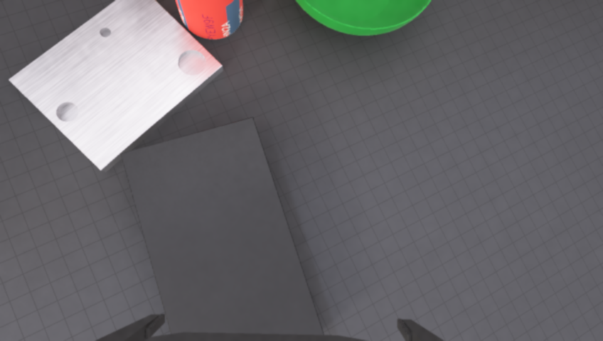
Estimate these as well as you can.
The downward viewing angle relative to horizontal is 78 degrees.
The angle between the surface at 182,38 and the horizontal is 0 degrees.
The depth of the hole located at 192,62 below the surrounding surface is 6 millimeters.
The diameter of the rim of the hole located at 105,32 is 11 millimeters.
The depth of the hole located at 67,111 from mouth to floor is 8 millimeters.
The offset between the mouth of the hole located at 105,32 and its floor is 6 millimeters.
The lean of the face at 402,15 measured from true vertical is 48 degrees.
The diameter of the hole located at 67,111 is 20 millimeters.
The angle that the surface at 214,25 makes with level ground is 90 degrees.
